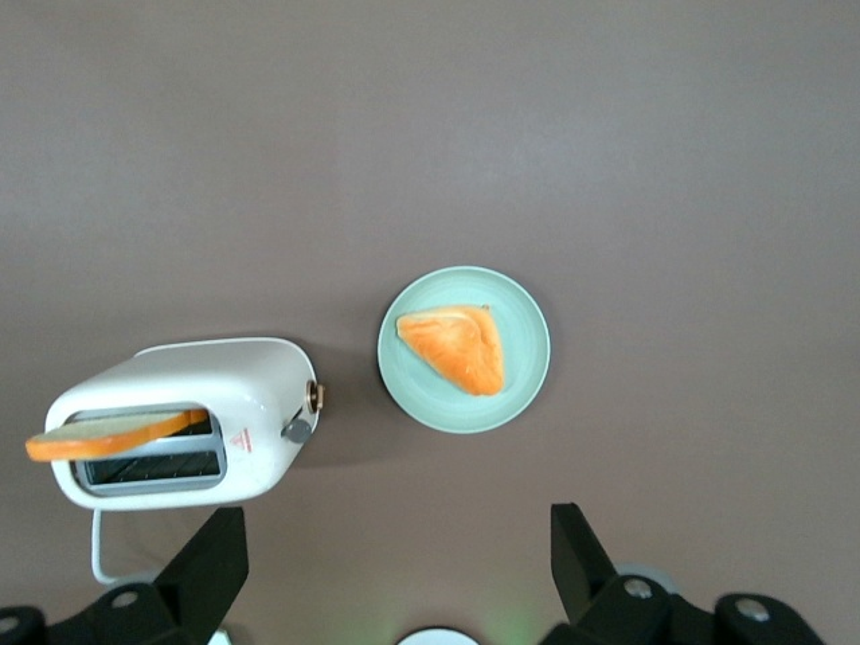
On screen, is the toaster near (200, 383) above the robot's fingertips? yes
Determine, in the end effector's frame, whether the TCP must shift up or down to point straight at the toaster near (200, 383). down
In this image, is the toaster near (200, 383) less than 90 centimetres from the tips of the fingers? yes
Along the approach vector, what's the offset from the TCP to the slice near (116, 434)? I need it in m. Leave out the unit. 0.253
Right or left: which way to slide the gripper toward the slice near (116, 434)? left
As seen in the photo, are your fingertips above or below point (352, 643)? above
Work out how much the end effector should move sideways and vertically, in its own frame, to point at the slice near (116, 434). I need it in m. left by 0.251 and down by 0.070
